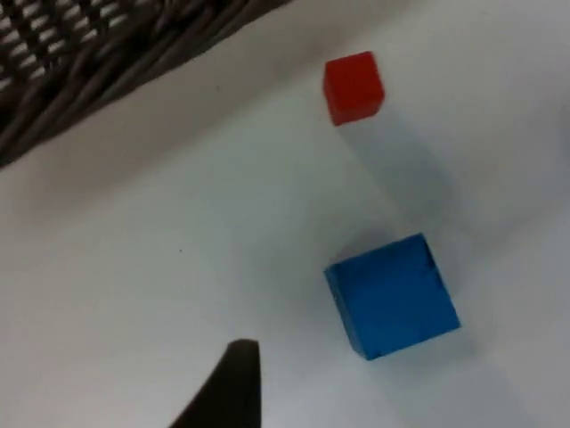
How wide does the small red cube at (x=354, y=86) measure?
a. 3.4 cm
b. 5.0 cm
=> a. 3.4 cm
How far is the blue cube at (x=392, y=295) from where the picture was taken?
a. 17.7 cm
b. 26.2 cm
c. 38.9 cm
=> b. 26.2 cm
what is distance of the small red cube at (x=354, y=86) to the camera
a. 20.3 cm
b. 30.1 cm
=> b. 30.1 cm
